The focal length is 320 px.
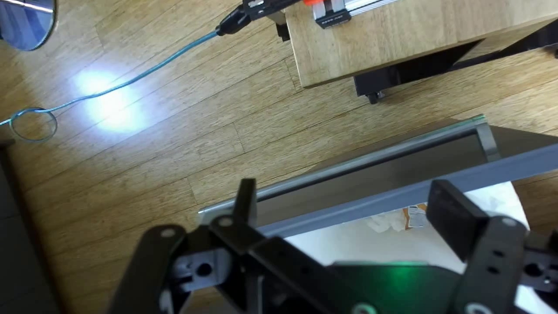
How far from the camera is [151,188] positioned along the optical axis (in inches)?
61.30

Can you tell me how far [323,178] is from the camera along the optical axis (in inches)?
13.77

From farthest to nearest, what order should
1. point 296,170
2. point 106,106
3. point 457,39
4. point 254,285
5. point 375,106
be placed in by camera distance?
point 106,106, point 296,170, point 375,106, point 457,39, point 254,285

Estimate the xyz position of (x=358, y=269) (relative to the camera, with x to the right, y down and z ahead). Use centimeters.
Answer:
(2.3, 3.3, 9.4)

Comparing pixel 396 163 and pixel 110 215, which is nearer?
pixel 396 163

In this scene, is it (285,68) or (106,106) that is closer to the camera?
(285,68)

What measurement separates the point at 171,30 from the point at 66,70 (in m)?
0.69

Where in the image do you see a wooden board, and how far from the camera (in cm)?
[392,39], 38.9 cm

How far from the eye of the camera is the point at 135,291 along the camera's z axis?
0.08 m

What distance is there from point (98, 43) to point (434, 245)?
1632 mm

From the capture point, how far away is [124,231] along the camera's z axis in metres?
1.68

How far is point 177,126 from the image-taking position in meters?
1.44

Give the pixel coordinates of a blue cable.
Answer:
[152, 69]

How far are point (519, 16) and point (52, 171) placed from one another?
7.005 ft

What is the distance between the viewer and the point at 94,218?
1742mm

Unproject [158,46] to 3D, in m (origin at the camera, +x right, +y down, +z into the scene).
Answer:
(-0.537, -0.491, 1.401)

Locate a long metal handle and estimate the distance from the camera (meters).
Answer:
[370, 157], 0.328 meters

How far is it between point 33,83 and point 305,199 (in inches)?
78.59

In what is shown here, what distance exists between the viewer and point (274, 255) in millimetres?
92

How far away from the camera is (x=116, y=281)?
176.5 cm
